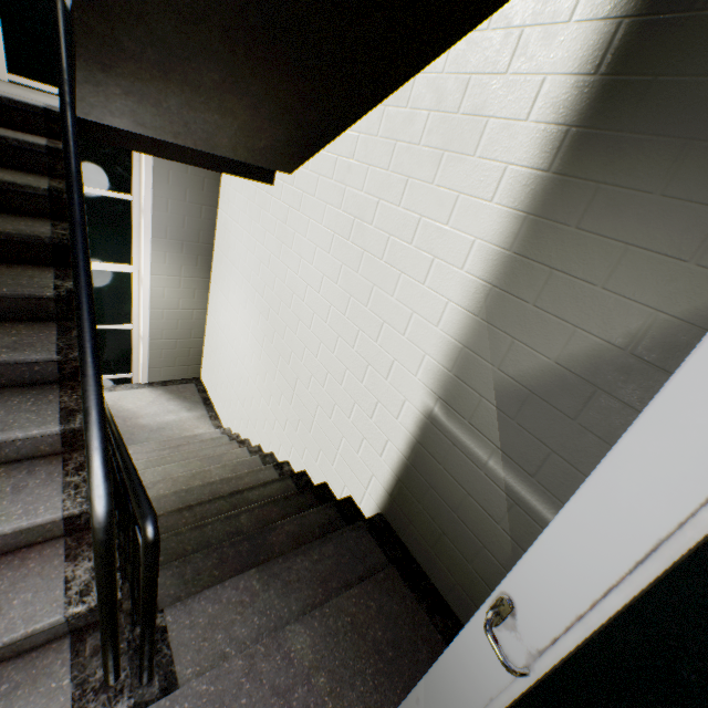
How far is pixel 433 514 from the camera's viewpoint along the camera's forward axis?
2.07 meters

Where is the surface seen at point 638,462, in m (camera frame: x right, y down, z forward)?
(0.61, 0.23, 0.76)

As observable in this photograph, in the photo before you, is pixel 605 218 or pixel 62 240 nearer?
pixel 605 218

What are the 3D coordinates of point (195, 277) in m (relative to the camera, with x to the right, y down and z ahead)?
(-2.26, -1.10, 5.04)

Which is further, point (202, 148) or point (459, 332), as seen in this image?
point (202, 148)

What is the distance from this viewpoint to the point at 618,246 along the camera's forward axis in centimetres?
129

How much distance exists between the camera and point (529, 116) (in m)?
1.51

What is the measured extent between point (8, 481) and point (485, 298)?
218cm

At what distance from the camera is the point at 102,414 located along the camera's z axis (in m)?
0.93

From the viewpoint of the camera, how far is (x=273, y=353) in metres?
3.65

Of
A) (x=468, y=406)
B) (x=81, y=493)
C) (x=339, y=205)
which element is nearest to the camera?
(x=81, y=493)

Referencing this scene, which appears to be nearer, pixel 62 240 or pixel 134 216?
pixel 62 240

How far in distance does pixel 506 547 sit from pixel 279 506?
162 centimetres

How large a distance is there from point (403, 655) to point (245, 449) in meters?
2.69

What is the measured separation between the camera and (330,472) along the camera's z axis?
9.62ft

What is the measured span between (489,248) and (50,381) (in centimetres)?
217

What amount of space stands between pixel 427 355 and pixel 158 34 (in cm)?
204

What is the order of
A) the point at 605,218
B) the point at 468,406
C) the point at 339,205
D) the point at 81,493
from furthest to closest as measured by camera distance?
the point at 339,205 > the point at 468,406 > the point at 81,493 > the point at 605,218

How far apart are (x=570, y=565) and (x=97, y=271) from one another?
5.50m

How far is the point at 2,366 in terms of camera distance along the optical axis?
60.6 inches

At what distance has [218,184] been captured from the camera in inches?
180

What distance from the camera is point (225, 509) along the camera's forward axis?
271 centimetres

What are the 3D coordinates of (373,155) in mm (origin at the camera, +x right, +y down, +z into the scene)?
(125, -1283, 2287)
